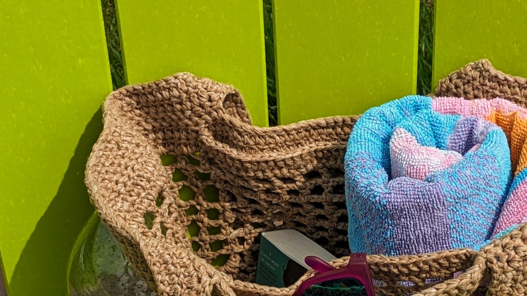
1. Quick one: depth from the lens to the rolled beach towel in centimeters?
90.4 centimeters.
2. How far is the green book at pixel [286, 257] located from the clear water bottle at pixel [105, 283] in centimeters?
13.8 centimeters.
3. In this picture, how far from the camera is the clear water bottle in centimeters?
100.8 centimeters.
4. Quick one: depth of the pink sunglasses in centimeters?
93.5 centimeters.
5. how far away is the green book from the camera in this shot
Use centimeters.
98.6 centimeters.
